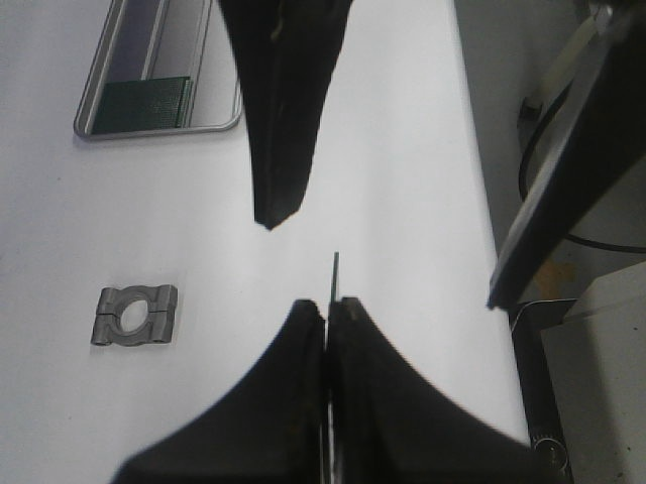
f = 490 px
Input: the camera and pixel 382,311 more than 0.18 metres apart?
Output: Yep
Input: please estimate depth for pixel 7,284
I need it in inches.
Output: Maybe 14.5 inches.
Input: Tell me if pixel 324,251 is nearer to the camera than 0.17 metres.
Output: Nope
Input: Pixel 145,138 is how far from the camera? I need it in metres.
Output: Pixel 145,138 sits about 0.416 metres away.
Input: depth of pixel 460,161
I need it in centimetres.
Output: About 36.4 centimetres from the camera.
